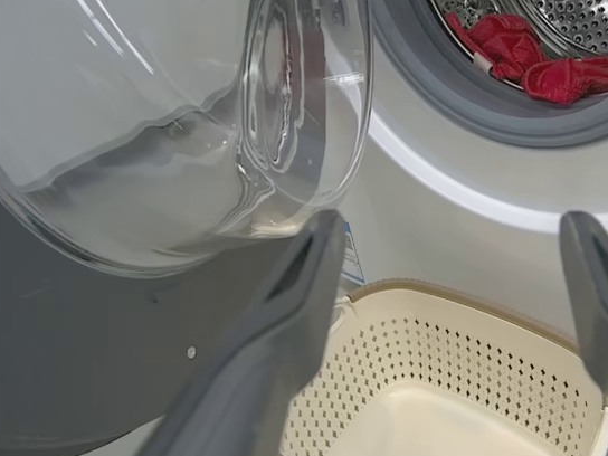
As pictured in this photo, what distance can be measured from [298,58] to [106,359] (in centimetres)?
20.0

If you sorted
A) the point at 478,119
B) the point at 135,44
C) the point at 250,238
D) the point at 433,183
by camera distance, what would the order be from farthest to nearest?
the point at 433,183 → the point at 478,119 → the point at 250,238 → the point at 135,44

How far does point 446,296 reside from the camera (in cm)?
55.7

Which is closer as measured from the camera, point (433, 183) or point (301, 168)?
point (301, 168)

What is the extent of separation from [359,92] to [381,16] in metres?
0.15

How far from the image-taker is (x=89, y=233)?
28.1 centimetres

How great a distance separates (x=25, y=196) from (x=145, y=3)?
0.10 meters

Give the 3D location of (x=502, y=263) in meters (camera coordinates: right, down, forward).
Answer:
(0.195, 0.035, 0.527)

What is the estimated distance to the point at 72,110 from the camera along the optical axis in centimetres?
25.0

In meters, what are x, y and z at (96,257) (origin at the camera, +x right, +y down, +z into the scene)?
(-0.096, 0.013, 0.290)

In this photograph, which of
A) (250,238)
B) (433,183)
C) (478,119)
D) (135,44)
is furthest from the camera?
(433,183)

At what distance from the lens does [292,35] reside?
0.34 m

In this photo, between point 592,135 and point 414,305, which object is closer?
point 592,135

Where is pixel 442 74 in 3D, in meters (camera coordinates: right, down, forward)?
(0.129, -0.148, 0.509)

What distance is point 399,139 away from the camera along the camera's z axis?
567 millimetres

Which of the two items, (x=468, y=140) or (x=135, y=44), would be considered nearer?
(x=135, y=44)

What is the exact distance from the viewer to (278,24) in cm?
33.1

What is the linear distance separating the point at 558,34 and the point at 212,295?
2.097ft

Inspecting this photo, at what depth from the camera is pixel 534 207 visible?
479 mm

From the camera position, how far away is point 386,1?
1.626ft

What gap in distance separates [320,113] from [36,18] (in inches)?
6.97

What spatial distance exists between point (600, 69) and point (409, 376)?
0.39 meters

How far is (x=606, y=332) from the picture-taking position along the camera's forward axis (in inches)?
3.18
